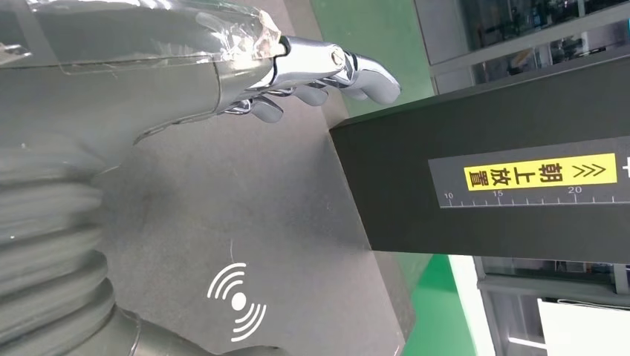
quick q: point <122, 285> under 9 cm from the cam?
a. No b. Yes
a.
